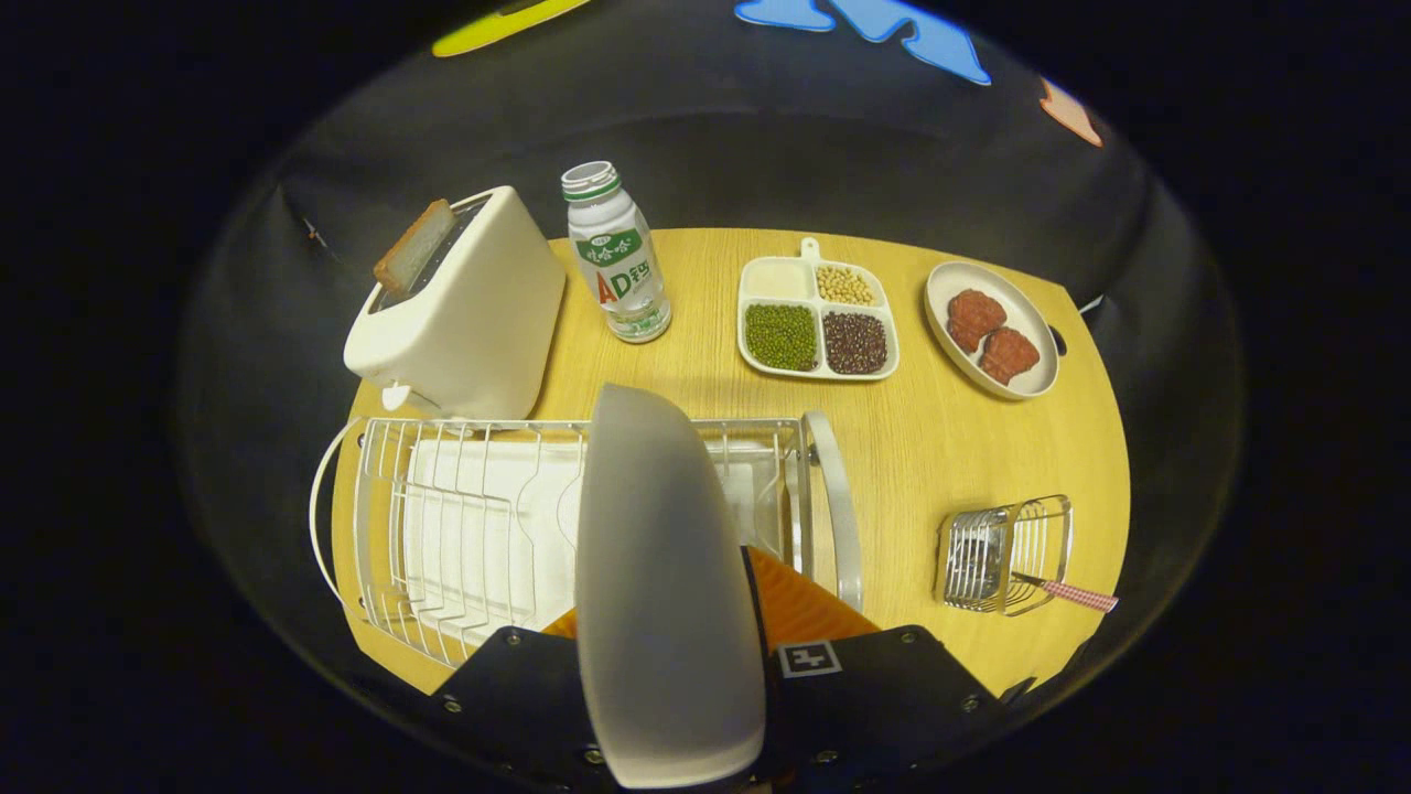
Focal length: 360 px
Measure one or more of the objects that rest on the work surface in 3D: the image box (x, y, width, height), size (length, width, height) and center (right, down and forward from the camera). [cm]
1. white divided tray: [737, 237, 163, 143]; [19.2, 16.2, 1.8]; [11.5, -12.0, 35.0] cm

